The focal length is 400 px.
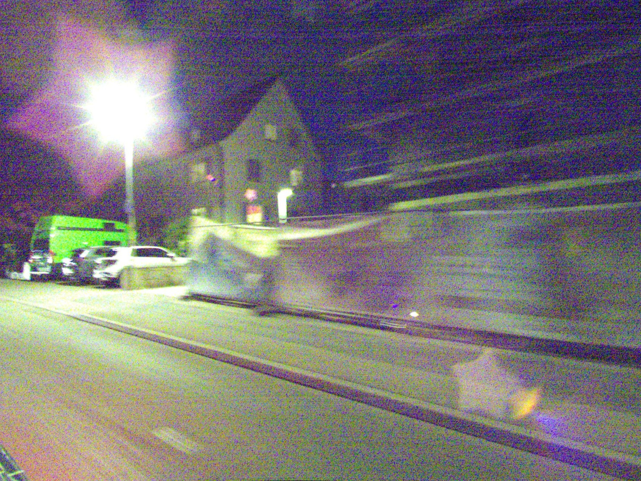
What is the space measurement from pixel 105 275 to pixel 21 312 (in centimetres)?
477

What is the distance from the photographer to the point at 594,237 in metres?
5.11

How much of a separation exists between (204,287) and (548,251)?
7753 millimetres

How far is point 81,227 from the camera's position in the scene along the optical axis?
63.6 ft

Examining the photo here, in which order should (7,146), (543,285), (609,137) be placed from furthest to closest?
(7,146) > (609,137) > (543,285)

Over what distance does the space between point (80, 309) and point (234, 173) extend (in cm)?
1488

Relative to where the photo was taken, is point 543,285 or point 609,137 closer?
point 543,285

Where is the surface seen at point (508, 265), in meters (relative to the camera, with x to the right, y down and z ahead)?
(2.60, 0.34, 5.68)

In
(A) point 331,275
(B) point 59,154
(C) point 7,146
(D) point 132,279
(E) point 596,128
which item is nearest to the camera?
(A) point 331,275

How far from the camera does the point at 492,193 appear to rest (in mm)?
11351

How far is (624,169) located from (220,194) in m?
19.0

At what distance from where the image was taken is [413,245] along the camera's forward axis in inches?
256

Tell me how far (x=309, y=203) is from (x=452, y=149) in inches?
689

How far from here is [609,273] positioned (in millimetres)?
5066

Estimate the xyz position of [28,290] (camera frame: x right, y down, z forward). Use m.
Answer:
(-11.75, 1.94, 15.50)

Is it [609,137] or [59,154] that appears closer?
[609,137]

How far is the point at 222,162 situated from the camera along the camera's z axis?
76.0 feet

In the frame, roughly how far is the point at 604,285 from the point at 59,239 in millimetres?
20672

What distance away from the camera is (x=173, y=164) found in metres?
26.6

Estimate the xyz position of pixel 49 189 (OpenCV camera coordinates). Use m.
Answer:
(-14.64, -2.68, 20.80)

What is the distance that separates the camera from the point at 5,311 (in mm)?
10075

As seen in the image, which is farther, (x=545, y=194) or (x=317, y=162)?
(x=317, y=162)

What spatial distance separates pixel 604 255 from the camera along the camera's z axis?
199 inches
